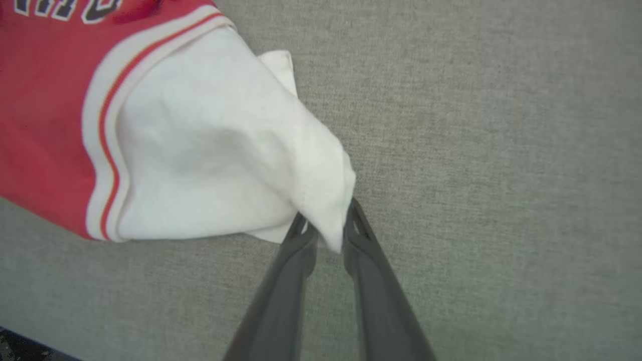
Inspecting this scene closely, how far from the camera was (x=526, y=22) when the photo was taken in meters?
0.11

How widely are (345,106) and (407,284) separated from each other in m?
0.08

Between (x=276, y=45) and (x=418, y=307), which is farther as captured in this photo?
(x=276, y=45)

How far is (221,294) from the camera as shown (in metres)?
0.11

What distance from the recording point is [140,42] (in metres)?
0.09

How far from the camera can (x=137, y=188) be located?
0.10m

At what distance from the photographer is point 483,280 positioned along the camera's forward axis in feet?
0.34

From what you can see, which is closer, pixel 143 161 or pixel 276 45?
pixel 143 161

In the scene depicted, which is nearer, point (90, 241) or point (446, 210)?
point (446, 210)

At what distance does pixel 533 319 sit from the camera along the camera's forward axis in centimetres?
10.1

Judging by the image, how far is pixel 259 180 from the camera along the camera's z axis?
0.10 meters

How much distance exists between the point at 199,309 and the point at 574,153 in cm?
18.3

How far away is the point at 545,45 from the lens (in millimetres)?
110

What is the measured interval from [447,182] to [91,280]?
186 mm

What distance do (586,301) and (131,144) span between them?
0.663ft

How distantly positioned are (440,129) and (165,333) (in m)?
0.16

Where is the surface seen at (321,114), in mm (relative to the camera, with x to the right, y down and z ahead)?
(1, -31, 117)

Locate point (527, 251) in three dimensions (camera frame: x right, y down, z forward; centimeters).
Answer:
(8.9, 3.1, 10.3)

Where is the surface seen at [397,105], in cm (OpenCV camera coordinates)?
(3.6, -3.4, 11.3)

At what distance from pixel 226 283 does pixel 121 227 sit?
5.2cm

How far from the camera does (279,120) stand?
0.08 m
